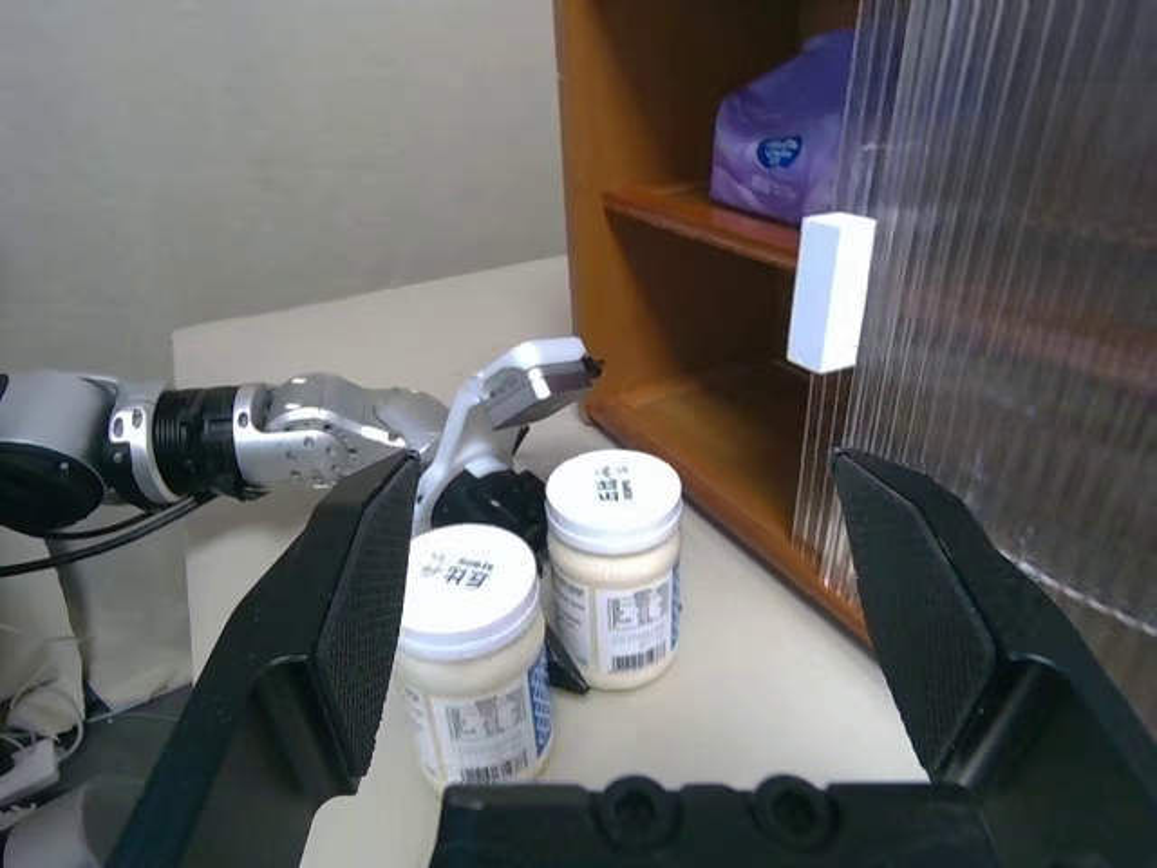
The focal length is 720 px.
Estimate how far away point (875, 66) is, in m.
0.237
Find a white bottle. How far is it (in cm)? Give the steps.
Position in the image: (611, 498)
Edges: (613, 451), (613, 688)
Size in the image = 688 - 451 = 237 px
Physical size ≈ 10.2 cm
Depth = focal length × physical size / size in the image = 720 × 10.2 / 237 = 31.0 cm
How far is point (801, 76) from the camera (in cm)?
34.2
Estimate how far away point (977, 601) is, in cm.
7.2
